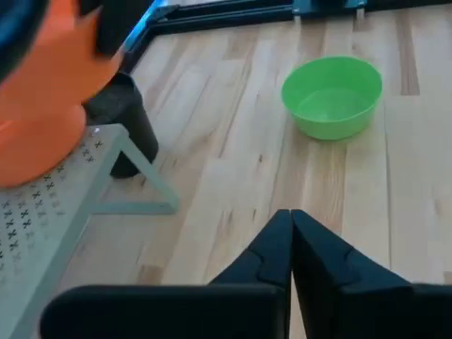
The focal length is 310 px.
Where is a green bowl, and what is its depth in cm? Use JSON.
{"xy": [333, 88], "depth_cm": 42.0}
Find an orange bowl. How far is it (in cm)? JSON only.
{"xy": [11, 150], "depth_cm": 20.7}
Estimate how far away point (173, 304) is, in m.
0.035
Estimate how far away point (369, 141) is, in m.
0.369
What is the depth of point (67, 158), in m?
0.251
